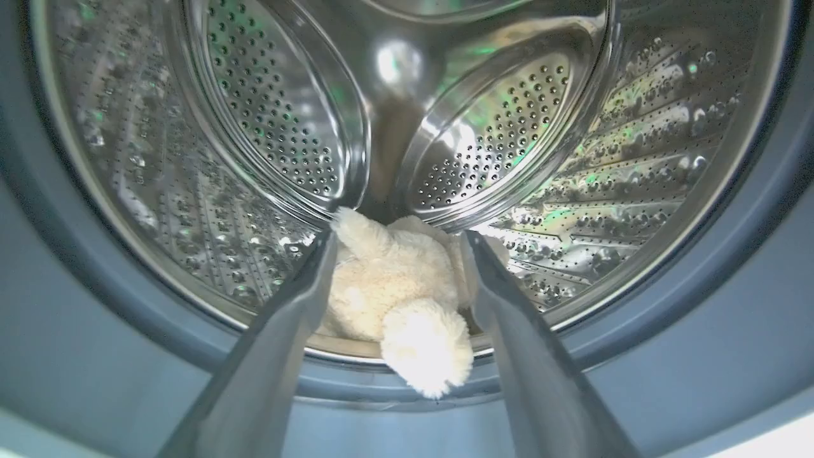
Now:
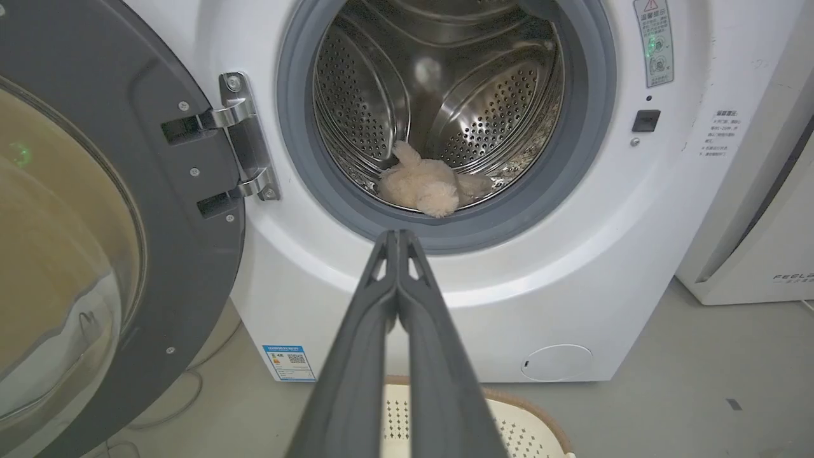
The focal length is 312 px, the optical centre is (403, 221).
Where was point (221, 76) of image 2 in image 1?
out of view
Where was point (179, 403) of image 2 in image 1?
out of view
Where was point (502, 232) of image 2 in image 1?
out of view
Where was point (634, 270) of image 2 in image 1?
out of view
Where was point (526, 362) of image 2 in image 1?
out of view
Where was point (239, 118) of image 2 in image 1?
out of view
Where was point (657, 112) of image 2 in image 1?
out of view
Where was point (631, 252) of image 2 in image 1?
out of view
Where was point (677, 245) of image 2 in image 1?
out of view
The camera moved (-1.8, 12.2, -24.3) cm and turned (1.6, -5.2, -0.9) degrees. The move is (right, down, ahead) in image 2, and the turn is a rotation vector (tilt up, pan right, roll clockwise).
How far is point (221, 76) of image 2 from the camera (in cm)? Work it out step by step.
In image 1: out of view, so can't triangulate
Depth ≈ 30.0 cm
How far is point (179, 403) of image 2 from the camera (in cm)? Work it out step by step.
In image 1: out of view, so can't triangulate
Depth ≈ 58.3 cm
